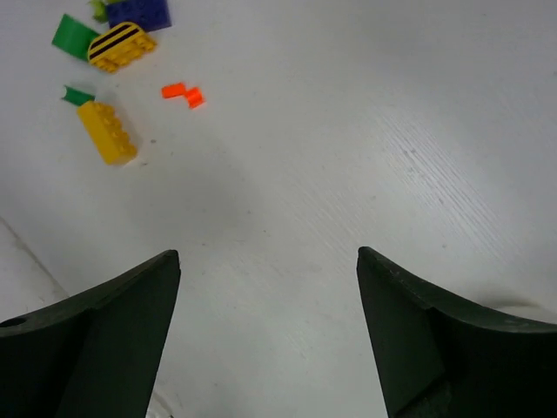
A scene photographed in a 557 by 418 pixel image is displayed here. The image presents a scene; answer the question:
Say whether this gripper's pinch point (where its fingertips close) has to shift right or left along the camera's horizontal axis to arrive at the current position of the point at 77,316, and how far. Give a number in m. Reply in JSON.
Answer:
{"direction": "left", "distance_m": 0.041}

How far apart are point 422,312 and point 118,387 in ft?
0.27

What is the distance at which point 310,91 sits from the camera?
345 mm

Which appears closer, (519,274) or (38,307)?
(519,274)

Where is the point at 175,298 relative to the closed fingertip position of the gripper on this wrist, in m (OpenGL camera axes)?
(-0.037, -0.016, 0.010)

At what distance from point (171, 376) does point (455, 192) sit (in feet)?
1.24

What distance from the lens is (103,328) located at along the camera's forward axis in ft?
0.28

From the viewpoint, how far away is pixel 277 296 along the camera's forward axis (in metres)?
0.38

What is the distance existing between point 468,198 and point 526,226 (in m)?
0.06

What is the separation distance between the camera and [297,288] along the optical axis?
0.38m

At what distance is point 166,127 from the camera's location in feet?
1.20

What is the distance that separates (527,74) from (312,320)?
32.4cm

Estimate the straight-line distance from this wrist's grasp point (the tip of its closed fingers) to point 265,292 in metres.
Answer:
0.24

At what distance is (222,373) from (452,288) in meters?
0.27

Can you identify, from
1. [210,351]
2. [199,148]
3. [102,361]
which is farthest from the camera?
[210,351]

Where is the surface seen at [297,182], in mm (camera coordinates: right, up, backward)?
(18, 30, -359)

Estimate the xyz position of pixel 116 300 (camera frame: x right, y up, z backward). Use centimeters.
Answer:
(-4.4, -2.4, -9.2)

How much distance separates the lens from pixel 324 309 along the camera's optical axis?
374 mm

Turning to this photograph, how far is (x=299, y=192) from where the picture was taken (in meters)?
0.36

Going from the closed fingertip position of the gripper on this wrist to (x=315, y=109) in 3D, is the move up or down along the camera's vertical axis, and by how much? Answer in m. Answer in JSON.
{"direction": "up", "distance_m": 0.122}

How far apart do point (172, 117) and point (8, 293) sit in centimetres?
29.8

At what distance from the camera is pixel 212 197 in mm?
371

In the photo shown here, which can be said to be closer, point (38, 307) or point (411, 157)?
point (411, 157)

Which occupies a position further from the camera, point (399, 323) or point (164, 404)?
point (164, 404)

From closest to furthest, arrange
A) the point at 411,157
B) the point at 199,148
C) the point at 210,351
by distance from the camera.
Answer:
the point at 411,157 → the point at 199,148 → the point at 210,351

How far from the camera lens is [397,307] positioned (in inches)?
3.83

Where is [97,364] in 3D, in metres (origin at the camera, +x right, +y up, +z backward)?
(-0.044, -0.037, -0.082)
